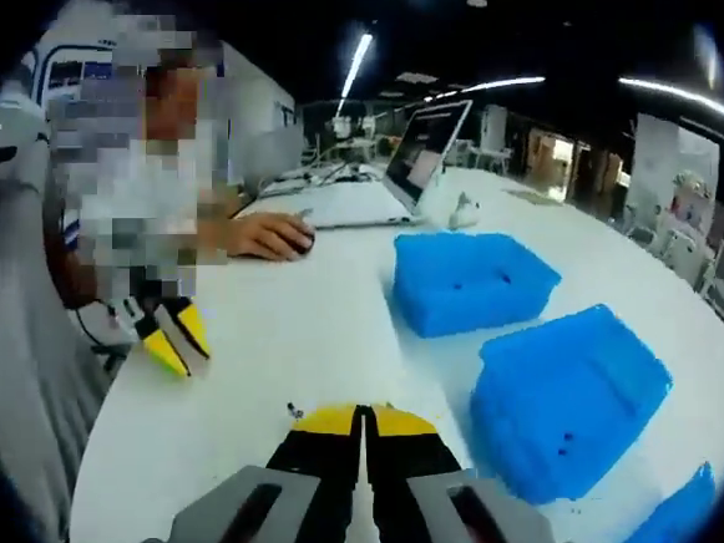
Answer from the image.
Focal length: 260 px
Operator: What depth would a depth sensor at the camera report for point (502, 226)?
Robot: Approx. 51 centimetres
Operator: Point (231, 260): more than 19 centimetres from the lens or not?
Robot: Yes
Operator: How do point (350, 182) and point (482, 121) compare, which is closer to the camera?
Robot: Point (350, 182)
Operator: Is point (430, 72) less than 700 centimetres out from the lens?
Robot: Yes
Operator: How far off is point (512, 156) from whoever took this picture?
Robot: Approx. 344 centimetres
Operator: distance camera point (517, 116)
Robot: Approx. 309 centimetres
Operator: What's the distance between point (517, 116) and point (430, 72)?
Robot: Approx. 160 centimetres
